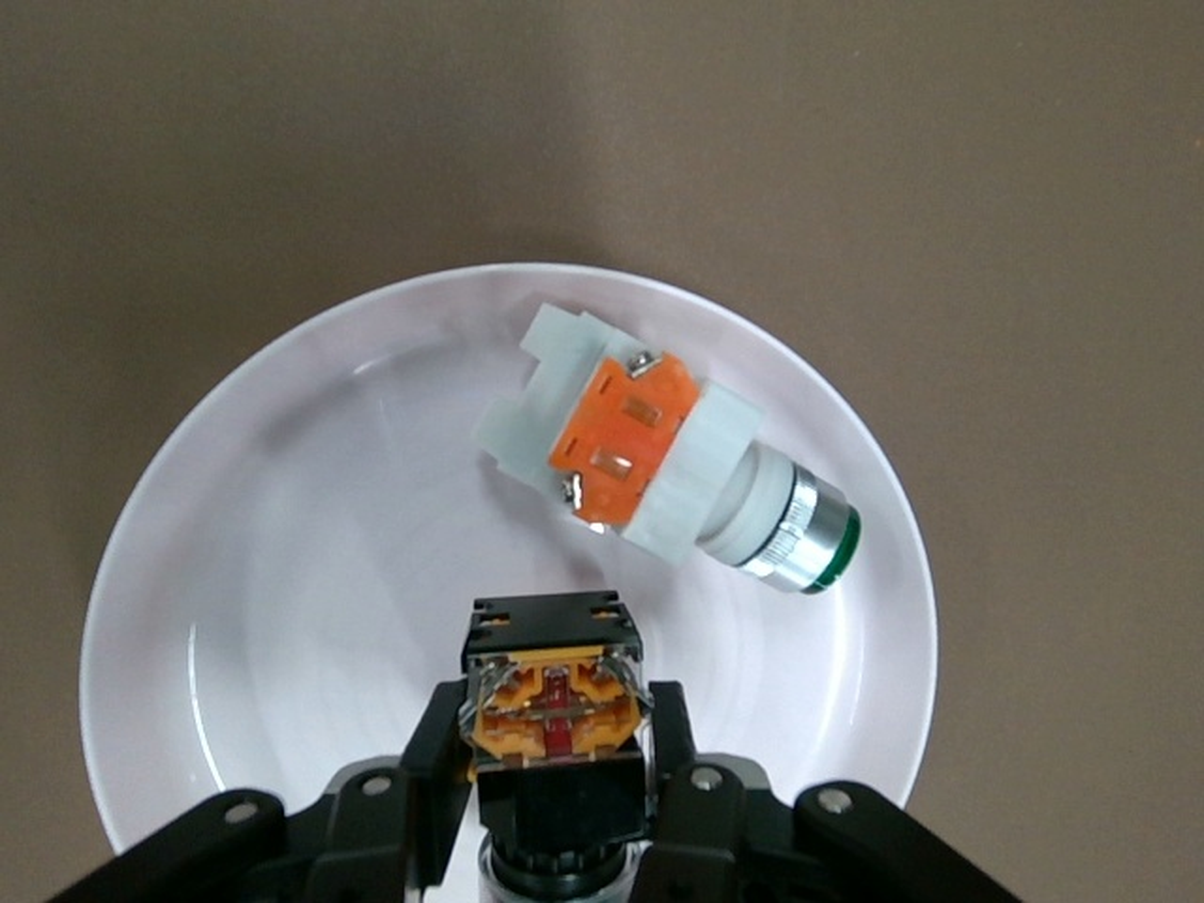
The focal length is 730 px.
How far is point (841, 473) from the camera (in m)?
0.17
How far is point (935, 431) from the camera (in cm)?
18.3
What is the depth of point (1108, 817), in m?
0.21
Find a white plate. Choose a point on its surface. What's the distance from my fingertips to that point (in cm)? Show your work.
Where the fingertips would meet: pixel (558, 719), depth ≈ 16.4 cm
White plate: pixel (307, 544), depth ≈ 15.8 cm
Ahead = object depth − fingertip depth = 15.8 − 16.4 = -0.6 cm
Right of the fingertips ≈ -5.4 cm
Down from the fingertips ≈ -4.0 cm
Total distance = √(ahead² + right² + down²) = √((-0.6)² + (-5.4)² + (-4.0)²) = 6.7 cm
